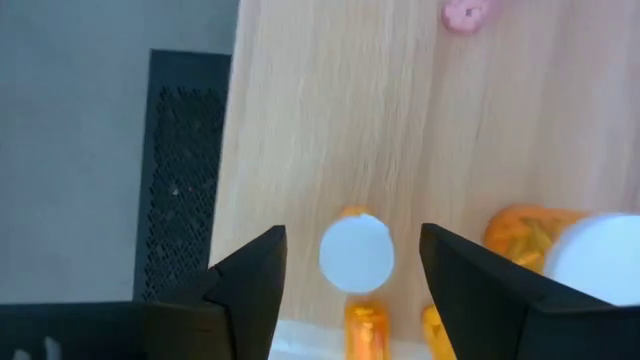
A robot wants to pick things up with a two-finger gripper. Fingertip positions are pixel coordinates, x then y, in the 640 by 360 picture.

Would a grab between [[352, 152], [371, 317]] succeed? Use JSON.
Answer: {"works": true}

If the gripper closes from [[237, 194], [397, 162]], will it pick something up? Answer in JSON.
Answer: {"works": false, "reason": "slips"}

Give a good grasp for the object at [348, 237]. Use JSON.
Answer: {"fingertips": [[302, 237], [412, 235]]}

